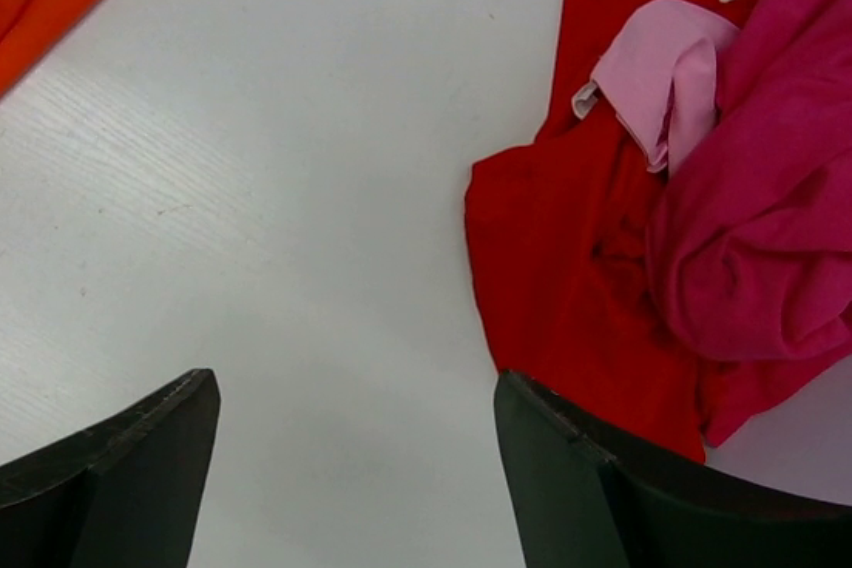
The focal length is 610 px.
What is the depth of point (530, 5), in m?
0.434
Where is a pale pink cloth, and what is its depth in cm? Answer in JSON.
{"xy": [655, 73], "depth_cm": 36.8}
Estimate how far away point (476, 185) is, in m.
0.422
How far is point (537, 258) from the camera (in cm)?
40.5
